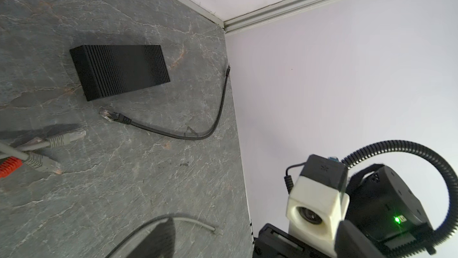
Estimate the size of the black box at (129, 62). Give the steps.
Physical size ≈ 13.8 cm
Opposite edges: (77, 75), (163, 55)
Size in the image = √((163 - 77)² + (75 - 55)²) = 88 px
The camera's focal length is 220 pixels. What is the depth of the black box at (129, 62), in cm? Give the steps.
Distance = focal length × physical size / size in the image = 220 × 13.8 / 88 = 34.5 cm
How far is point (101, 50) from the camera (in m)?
0.30
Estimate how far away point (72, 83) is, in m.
0.29
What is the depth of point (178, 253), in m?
0.41
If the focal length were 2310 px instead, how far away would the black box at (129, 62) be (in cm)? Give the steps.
Distance = focal length × physical size / size in the image = 2310 × 13.8 / 88 = 362.2 cm
